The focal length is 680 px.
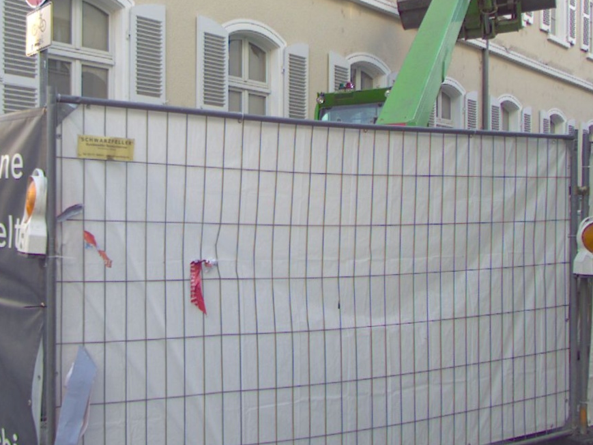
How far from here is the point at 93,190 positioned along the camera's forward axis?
2898mm

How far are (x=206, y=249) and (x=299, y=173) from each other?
2.03ft

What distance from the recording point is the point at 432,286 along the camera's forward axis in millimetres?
4100

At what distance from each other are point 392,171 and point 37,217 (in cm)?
196

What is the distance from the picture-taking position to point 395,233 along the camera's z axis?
389cm

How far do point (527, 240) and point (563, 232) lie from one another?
0.35m

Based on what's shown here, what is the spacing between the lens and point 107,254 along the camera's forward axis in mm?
2939

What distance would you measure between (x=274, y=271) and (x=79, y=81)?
481 cm

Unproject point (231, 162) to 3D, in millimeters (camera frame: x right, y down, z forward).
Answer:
(-316, -279, 3307)

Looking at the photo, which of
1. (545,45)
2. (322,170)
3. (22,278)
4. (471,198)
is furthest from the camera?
(545,45)

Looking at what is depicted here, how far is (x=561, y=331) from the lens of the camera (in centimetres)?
778

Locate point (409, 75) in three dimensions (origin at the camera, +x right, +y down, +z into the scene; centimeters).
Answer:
(102, -133, 669)

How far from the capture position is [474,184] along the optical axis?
4212mm

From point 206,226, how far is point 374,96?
465cm

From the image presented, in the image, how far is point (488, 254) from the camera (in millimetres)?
4342

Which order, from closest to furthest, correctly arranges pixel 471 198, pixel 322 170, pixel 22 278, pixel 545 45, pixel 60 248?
pixel 60 248 → pixel 22 278 → pixel 322 170 → pixel 471 198 → pixel 545 45

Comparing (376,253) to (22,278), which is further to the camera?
(376,253)

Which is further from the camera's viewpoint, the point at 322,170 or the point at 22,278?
the point at 322,170

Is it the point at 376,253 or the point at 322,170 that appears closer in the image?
the point at 322,170

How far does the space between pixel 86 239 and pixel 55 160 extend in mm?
363

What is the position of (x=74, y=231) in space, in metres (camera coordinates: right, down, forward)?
(-0.97, 0.04, 2.86)

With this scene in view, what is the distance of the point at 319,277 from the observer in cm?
365

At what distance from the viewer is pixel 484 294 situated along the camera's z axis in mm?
4296
